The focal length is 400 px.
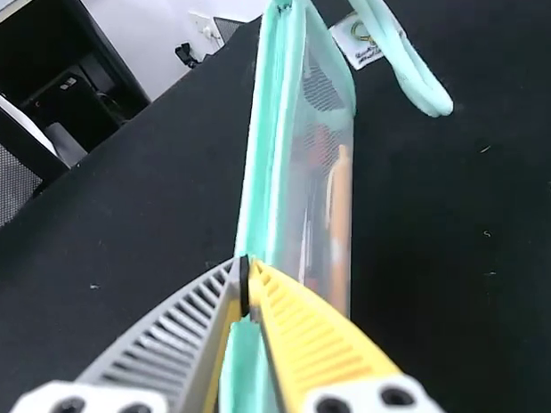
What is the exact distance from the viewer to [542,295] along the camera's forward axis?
238mm

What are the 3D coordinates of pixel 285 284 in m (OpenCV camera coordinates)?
(0.003, 0.022, 0.115)

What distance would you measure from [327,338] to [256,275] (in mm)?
33

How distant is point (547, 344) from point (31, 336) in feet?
1.25

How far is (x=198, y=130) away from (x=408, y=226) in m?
0.24

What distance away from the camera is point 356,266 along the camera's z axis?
11.23 inches

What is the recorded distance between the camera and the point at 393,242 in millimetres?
286

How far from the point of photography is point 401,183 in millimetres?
311

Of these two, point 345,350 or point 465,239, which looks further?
point 465,239

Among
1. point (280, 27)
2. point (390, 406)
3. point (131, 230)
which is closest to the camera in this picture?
point (390, 406)

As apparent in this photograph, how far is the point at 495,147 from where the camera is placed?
302 mm

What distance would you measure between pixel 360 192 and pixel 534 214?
114 mm

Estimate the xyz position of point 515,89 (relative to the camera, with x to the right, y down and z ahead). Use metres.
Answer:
(0.189, -0.092, 0.324)

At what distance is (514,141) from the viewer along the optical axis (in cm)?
29.9

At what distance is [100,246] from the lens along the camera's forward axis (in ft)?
1.25

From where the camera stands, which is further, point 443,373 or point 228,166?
point 228,166

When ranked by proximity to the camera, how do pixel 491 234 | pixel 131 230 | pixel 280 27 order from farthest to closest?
pixel 131 230 > pixel 491 234 > pixel 280 27

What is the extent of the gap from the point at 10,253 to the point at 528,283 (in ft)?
1.52

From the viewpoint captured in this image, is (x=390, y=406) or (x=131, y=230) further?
(x=131, y=230)

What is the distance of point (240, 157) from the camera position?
386 mm

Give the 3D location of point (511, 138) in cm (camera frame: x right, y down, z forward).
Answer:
(17.3, -5.0, 30.2)

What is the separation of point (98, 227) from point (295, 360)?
35.7 centimetres

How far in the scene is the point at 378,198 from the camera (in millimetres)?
310
